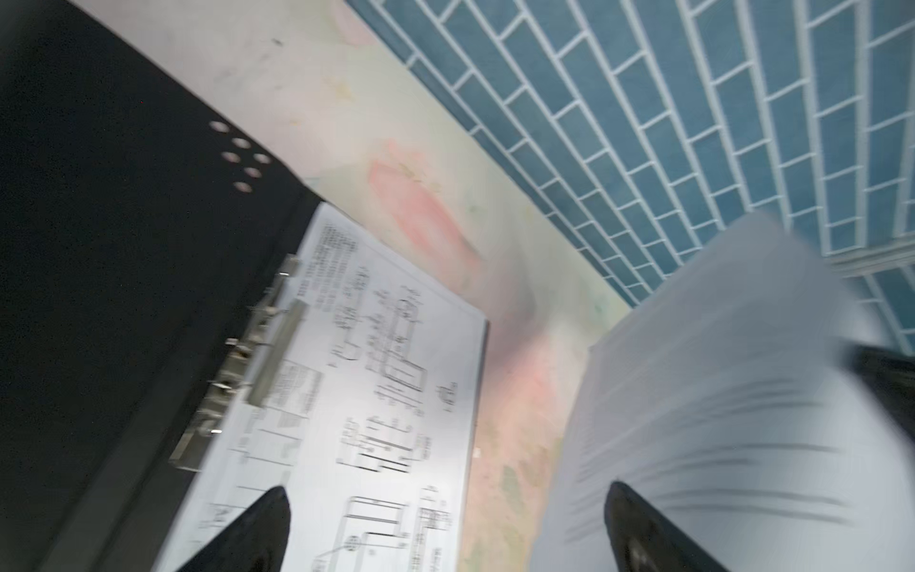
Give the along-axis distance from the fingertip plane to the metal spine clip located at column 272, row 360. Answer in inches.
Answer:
4.7
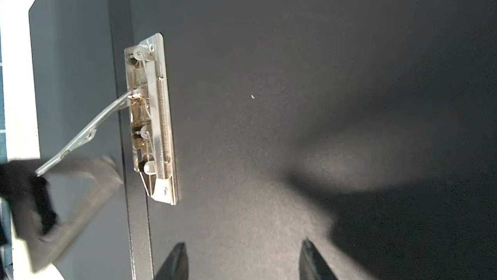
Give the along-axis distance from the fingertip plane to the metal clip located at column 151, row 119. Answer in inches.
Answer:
3.4
